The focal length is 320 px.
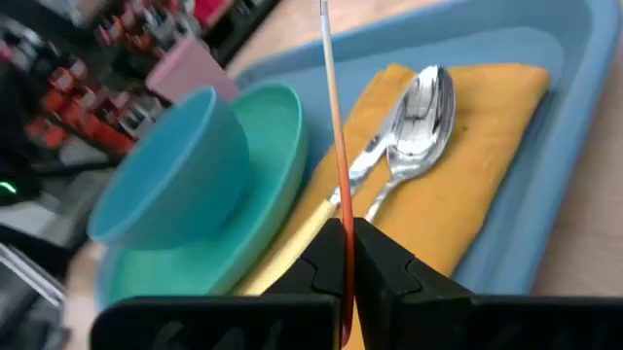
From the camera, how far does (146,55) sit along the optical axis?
55.8cm

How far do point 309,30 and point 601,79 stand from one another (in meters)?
0.392

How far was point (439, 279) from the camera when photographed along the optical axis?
64 mm

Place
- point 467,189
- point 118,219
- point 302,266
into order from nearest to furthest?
1. point 302,266
2. point 467,189
3. point 118,219

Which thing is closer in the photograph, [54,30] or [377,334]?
[377,334]

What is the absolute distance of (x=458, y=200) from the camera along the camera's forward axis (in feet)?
0.492

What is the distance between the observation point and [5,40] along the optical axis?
0.378 m

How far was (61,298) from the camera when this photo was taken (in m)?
0.475

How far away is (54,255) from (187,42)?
45.9 centimetres

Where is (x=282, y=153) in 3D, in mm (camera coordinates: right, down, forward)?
(-26, -21, 279)

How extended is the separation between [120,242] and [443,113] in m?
0.216

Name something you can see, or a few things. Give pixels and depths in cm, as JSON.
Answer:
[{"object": "spoon", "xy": [421, 105], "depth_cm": 17.8}, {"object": "yellow-handled utensil", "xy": [290, 244], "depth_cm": 19.9}]

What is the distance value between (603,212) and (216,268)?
0.757 feet

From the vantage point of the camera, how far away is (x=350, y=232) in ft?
0.303

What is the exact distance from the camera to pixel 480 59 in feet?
0.646

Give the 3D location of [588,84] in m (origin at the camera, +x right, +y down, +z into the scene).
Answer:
(0.113, -0.038, 0.128)

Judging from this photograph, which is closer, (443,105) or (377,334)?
(377,334)

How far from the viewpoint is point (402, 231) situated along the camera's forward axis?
0.159 meters
